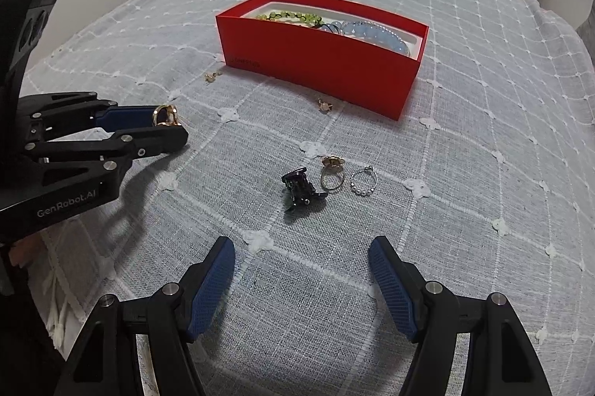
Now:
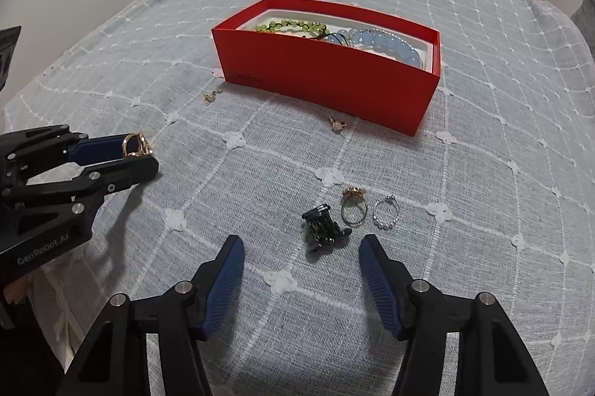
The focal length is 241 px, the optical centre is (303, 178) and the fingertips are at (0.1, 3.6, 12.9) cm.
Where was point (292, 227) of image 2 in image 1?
[274, 191]
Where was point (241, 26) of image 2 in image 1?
[243, 15]
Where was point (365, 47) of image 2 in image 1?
[356, 37]
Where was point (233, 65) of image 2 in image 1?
[234, 49]
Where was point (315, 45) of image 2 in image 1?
[310, 33]
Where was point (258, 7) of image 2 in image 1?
out of view
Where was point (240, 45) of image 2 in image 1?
[241, 32]
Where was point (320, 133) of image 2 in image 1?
[308, 112]
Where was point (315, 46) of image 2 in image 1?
[310, 34]
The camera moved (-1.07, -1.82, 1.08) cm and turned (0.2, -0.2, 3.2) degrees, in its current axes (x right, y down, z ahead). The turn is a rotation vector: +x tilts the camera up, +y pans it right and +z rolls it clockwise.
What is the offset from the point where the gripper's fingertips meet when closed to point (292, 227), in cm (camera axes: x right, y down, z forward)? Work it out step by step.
Same point in image 1: (274, 191)
Lens distortion: small
With the camera's turn undone = (274, 191) rotated by (-0.2, 0.2, -3.2) degrees = (276, 193)
Disparity in y = 193 - 227 = -34 px
Pixels from centre = 193 - 178 = 15 px
Depth = (focal length * move down - pixels from centre * move ahead) / disparity = (241 * (-1.82) - 15 * 1.08) / (-34) = (-438.62 - 16.2) / (-34) = -454.82 / (-34) = 13.4 cm
Right of the camera = (x - centre x) * depth / focal length = (292 - 303) * 13.4 / 241 = -0.6 cm
Down from the camera = (y - centre y) * depth / focal length = (227 - 178) * 13.4 / 241 = 2.7 cm
Offset = (right, down, depth) - fingertips = (-0.6, 2.7, 13.4) - (0.1, 3.6, 12.9) = (-0.7, -0.9, 0.5) cm
Would closing now pinch that exact spot? maybe
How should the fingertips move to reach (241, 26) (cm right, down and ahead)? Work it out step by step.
Same point in image 1: (243, 15)
Lens distortion: too large to triangulate
Depth by eye ≈ 19.4 cm
Right of the camera ≈ -6.1 cm
Down from the camera ≈ -14.8 cm
Offset = (right, down, depth) - fingertips = (-6.1, -14.8, 19.4) - (0.1, 3.6, 12.9) = (-6.2, -18.4, 6.5) cm
Would closing now pinch that exact spot? no
